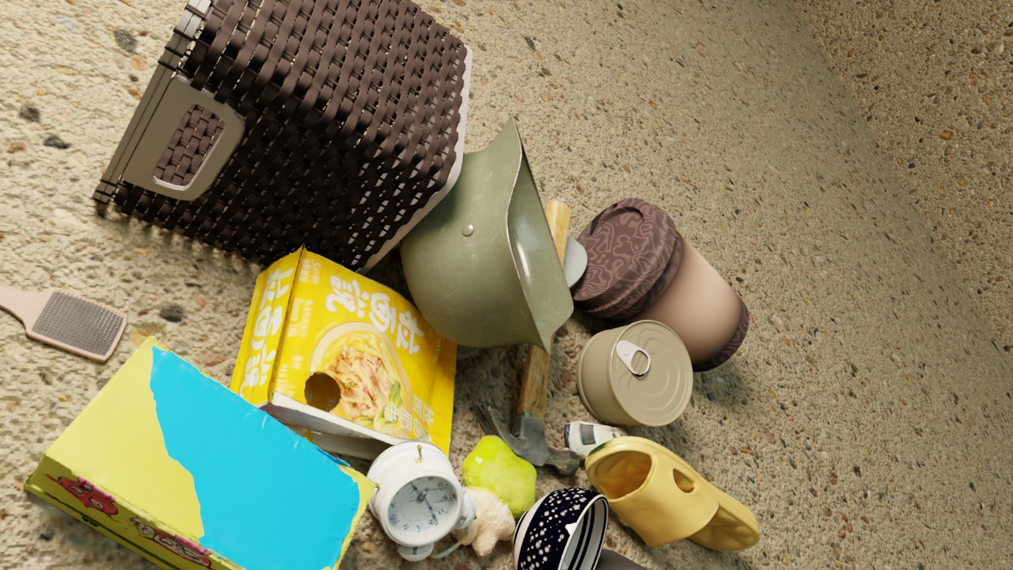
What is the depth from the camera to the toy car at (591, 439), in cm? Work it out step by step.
Edge pixels: (572, 451), (617, 427)
Physical span across the line of sight ≈ 6.1 cm
Apparent span = sqrt((617 - 572)^2 + (451 - 427)^2) = 51 px
Focal length ≈ 730 px
Depth = focal length * physical span / apparent span = 730 * 6.1 / 51 = 87.3 cm
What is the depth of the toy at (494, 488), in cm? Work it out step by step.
Edge pixels: (486, 435), (490, 553)
Physical span across the line of sight ≈ 11.8 cm
Apparent span = sqrt((490 - 486)^2 + (553 - 435)^2) = 118 px
Depth = focal length * physical span / apparent span = 730 * 11.8 / 118 = 73.0 cm
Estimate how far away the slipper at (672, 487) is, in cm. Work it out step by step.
Edge pixels: (599, 446), (739, 551)
Physical span across the line of sight ≈ 20.0 cm
Apparent span = sqrt((739 - 599)^2 + (551 - 446)^2) = 175 px
Depth = focal length * physical span / apparent span = 730 * 20.0 / 175 = 83.4 cm
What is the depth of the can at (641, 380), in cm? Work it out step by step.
Edge pixels: (576, 373), (693, 373)
Physical span across the line of sight ≈ 14.4 cm
Apparent span = 693 - 576 = 117 px
Depth = focal length * physical span / apparent span = 730 * 14.4 / 117 = 89.8 cm
